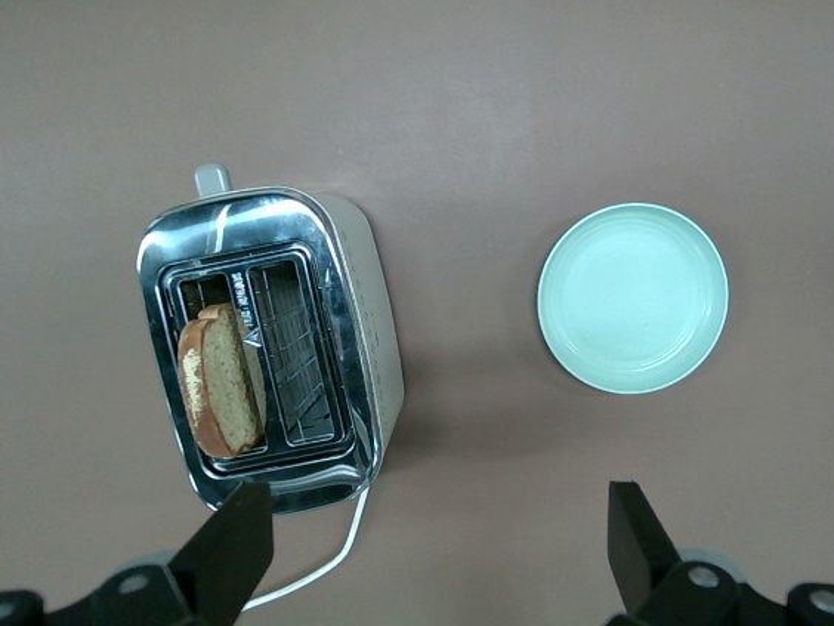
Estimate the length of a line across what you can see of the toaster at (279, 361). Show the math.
Physical size ≈ 24.5 cm
Opposite edges: (240, 189), (313, 507)
Apparent size = √((313 − 240)² + (507 − 189)²) = 326 px
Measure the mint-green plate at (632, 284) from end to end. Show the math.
Physical size ≈ 19.8 cm
Opposite edges: (538, 298), (728, 298)
Apparent size = 728 − 538 = 190 px
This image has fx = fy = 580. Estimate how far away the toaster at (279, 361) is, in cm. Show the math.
Distance = focal length × physical size ÷ apparent size = 580 × 24.5 ÷ 326 = 43.6 cm
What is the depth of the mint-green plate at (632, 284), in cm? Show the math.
Distance = focal length × physical size ÷ apparent size = 580 × 19.8 ÷ 190 = 60.4 cm
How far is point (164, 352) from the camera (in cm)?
42.4
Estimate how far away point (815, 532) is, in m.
0.64
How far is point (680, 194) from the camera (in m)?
0.60
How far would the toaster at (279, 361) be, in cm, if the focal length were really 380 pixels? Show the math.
Distance = focal length × physical size ÷ apparent size = 380 × 24.5 ÷ 326 = 28.6 cm
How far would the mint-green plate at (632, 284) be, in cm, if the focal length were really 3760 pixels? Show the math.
Distance = focal length × physical size ÷ apparent size = 3760 × 19.8 ÷ 190 = 391.8 cm
